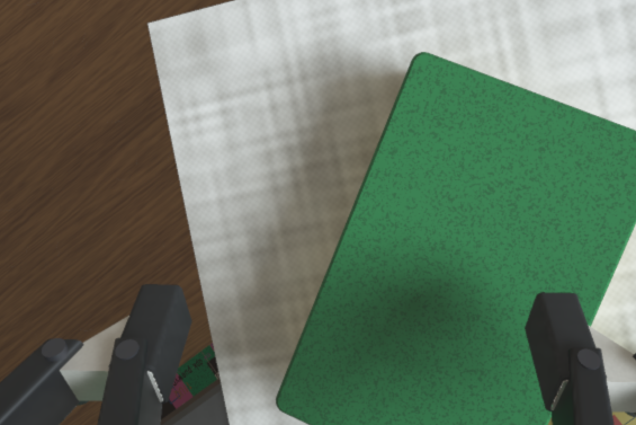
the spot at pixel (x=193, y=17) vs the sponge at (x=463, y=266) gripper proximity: The sponge at (x=463, y=266)
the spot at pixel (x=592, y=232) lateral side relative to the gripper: Right
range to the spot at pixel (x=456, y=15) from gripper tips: 10.1 cm
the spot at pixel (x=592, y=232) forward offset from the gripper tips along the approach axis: 2.3 cm
